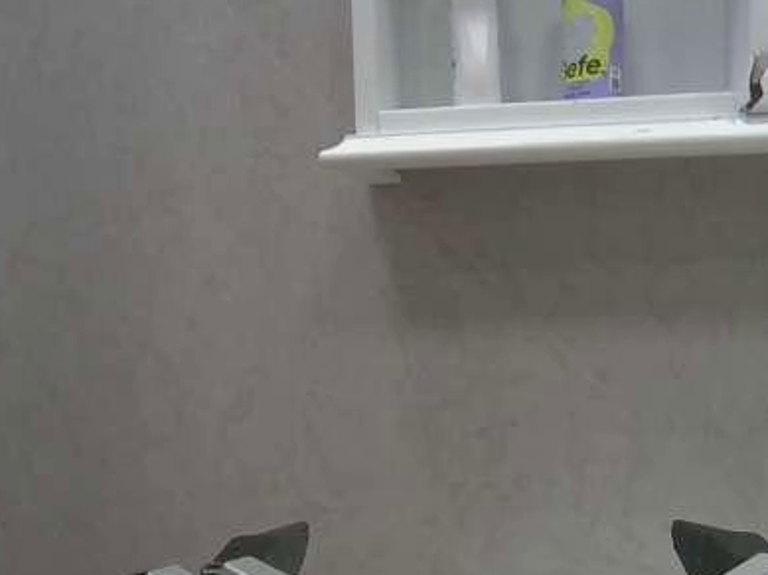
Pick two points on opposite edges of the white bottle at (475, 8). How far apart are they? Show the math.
True span ≈ 3.4 cm
Opposite edges: (450, 10), (497, 8)
Apparent span = sqrt((497 - 450)^2 + (10 - 8)^2) = 47 px
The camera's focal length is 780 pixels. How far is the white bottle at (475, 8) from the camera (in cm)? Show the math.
Distance from the camera = focal length * true span / apparent span = 780 * 3.4 / 47 = 56.4 cm
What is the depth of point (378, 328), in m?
0.662
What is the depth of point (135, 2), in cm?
65.0
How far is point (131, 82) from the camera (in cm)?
66.0
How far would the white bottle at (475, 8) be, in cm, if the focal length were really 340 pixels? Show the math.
Distance from the camera = focal length * true span / apparent span = 340 * 3.4 / 47 = 24.6 cm
